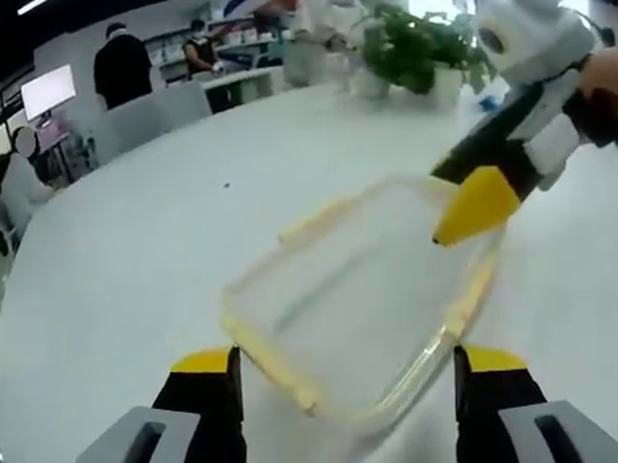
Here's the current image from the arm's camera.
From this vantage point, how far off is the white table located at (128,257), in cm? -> 29.7cm.
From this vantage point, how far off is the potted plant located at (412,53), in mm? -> 517mm.
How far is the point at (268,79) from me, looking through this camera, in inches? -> 105.6in.
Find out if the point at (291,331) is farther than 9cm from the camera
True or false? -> True.
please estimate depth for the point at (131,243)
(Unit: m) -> 0.321m.
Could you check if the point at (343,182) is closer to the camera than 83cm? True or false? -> True.
